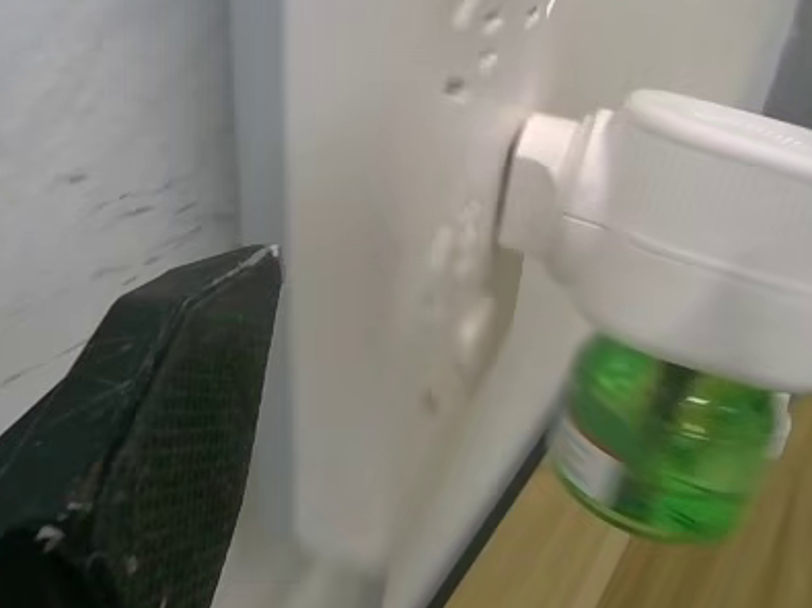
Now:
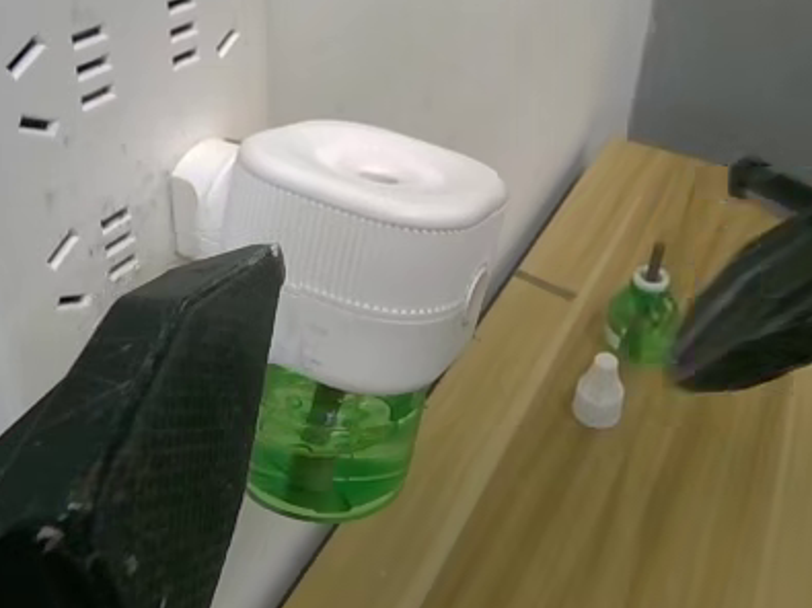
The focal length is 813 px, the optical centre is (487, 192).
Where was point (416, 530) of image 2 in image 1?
[576, 552]
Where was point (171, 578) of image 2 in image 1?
on the gripper
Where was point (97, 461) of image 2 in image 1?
on the gripper
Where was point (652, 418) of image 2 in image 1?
out of view
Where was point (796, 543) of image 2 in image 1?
out of view
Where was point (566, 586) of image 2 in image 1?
out of view
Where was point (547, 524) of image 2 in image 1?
[715, 558]
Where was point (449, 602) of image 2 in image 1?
out of view
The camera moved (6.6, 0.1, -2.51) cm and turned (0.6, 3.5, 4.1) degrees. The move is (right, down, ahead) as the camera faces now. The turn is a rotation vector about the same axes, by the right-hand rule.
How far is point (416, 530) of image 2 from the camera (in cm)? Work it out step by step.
Same point in image 1: (576, 552)
Lens distortion: small
With the camera's turn undone = (576, 552) rotated by (-0.6, -3.5, -4.1) degrees = (552, 555)
Shift in x = 552 − 416 = 136 px
Pixels from centre = 552 − 487 = 65 px
Depth = (focal length × move right − pixels from centre × move ahead) / shift = (813 × 6.6 − 65 × (-2.51)) / 136 = (5365.8 − (-163.15)) / 136 = 5528.95 / 136 = 40.7 cm
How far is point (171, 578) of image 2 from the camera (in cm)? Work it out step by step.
Same point in image 1: it moves with the camera, so can't triangulate
Estimated depth ≈ 6.9 cm
